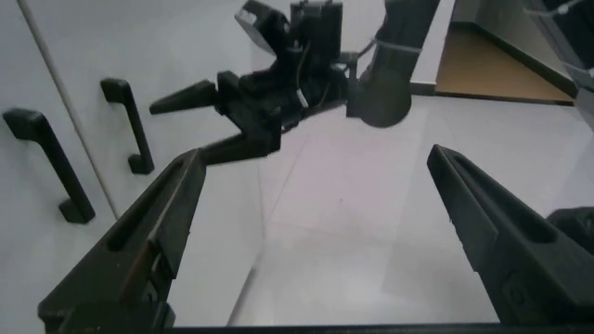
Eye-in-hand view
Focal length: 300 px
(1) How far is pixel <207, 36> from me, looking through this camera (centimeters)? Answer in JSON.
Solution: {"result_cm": 47.9}
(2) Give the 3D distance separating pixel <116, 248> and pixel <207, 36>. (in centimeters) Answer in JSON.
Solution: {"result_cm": 47.4}
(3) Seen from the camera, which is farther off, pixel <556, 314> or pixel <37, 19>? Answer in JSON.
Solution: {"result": "pixel <37, 19>"}
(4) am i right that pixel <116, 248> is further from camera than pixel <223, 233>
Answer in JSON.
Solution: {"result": false}
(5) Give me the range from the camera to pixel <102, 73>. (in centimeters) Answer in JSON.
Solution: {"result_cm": 29.8}
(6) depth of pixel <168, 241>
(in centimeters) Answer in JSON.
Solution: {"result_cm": 9.1}
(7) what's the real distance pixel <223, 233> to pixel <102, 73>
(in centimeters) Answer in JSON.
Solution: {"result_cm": 43.6}
